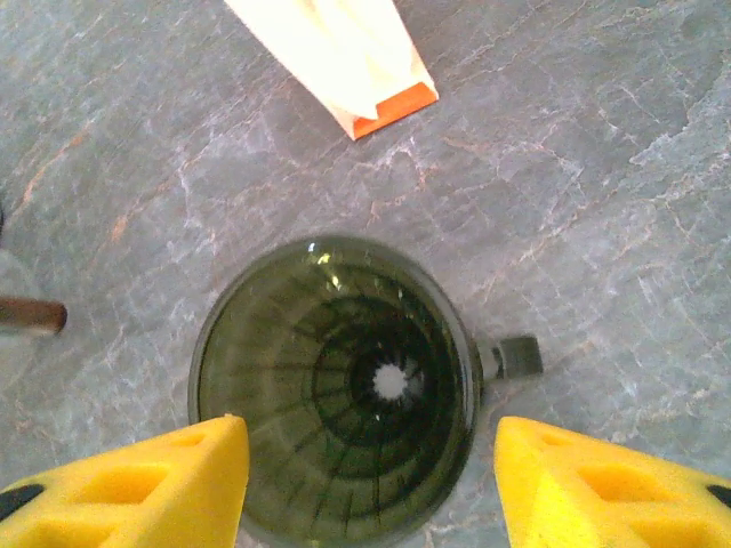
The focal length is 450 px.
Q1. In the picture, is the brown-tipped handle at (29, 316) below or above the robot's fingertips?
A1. Above.

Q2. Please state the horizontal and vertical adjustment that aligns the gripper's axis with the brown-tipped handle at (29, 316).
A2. Left 0.198m, then down 0.064m.

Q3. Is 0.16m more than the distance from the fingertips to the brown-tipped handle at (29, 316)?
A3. No.

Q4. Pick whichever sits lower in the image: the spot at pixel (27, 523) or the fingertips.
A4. The spot at pixel (27, 523).

